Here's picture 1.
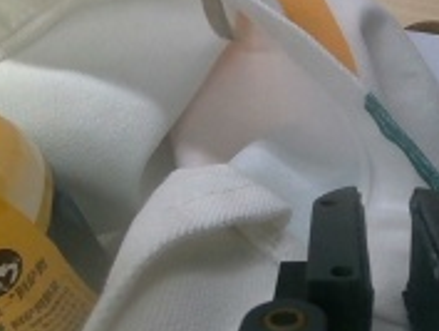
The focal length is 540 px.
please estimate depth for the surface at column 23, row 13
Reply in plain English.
Measured from the camera, the surface at column 23, row 13 is 0.199 metres away.

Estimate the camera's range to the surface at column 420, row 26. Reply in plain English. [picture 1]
The surface at column 420, row 26 sits 0.339 metres from the camera.

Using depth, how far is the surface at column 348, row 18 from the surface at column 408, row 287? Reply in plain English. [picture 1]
The real-world distance between the surface at column 348, row 18 and the surface at column 408, row 287 is approximately 0.129 metres.

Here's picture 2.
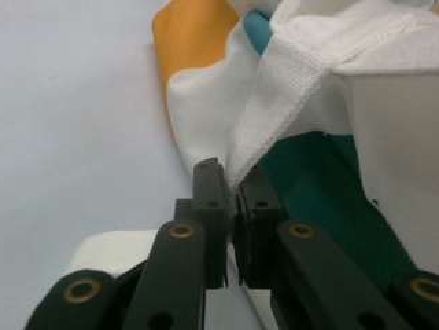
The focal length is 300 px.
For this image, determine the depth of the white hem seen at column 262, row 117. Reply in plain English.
From the lens, the white hem seen at column 262, row 117 is about 0.090 metres away.

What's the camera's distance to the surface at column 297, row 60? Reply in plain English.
The range from the camera to the surface at column 297, row 60 is 0.080 metres.

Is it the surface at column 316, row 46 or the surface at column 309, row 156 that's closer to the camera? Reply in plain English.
When the surface at column 316, row 46 and the surface at column 309, row 156 are compared by distance to the camera, the closer is the surface at column 316, row 46.

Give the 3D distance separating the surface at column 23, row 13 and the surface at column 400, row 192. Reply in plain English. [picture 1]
From the surface at column 23, row 13 to the surface at column 400, row 192 it is 0.137 metres.

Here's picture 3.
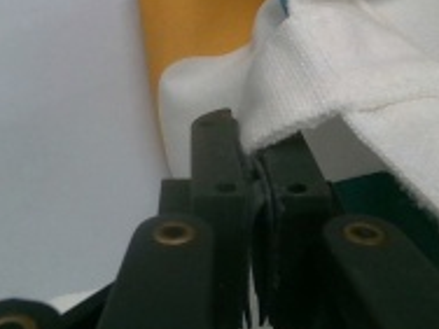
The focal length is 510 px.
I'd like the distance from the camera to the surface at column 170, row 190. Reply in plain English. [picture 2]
The surface at column 170, row 190 has a depth from the camera of 0.163 metres.

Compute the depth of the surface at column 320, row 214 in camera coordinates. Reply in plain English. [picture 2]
The estimated depth of the surface at column 320, row 214 from the camera is 0.115 metres.

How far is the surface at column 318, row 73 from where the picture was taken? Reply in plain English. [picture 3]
The surface at column 318, row 73 appears at a camera distance of 0.093 metres.

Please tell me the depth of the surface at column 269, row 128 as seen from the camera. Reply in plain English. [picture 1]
The distance from the camera to the surface at column 269, row 128 is 0.183 metres.

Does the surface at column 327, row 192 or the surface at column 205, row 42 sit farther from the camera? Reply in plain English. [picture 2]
In terms of distance to the camera, between the surface at column 327, row 192 and the surface at column 205, row 42 the larger belongs to the surface at column 205, row 42.

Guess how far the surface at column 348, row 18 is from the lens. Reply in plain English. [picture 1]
The depth of the surface at column 348, row 18 is 0.203 metres.

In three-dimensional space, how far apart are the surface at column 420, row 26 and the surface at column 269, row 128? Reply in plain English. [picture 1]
As the crow flies, the surface at column 420, row 26 to the surface at column 269, row 128 is 0.208 metres.

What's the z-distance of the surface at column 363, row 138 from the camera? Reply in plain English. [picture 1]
The camera is separated from the surface at column 363, row 138 by 0.162 metres.

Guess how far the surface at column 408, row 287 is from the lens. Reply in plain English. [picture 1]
Measured from the camera, the surface at column 408, row 287 is 0.104 metres away.

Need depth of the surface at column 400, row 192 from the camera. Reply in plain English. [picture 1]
In camera coordinates, the surface at column 400, row 192 has a depth of 0.154 metres.

